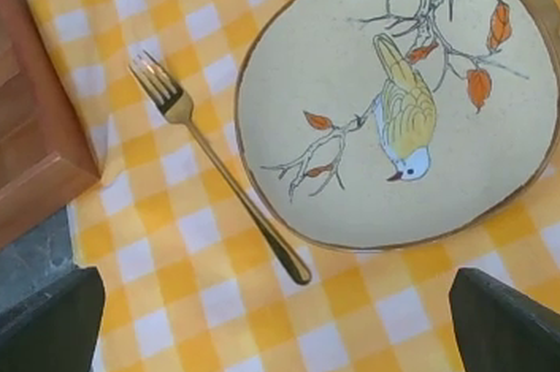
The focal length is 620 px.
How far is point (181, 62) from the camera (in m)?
0.464
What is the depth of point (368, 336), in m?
0.355
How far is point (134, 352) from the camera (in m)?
0.401
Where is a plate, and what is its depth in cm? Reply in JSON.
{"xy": [398, 98], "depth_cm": 38.9}
